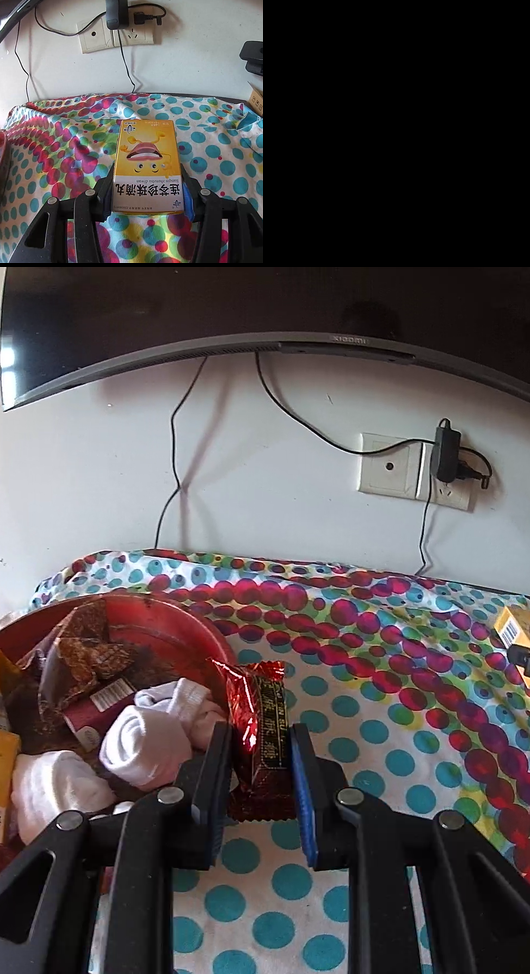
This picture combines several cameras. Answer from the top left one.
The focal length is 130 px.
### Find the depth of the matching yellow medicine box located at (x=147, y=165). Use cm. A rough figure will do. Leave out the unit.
10

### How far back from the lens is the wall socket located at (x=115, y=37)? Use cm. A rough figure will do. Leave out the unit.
22

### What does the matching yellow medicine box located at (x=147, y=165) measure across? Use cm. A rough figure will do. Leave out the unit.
5

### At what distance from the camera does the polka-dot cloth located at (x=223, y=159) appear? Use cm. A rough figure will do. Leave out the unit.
17

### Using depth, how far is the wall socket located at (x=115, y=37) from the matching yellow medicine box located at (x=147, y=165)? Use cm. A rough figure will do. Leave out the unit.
26

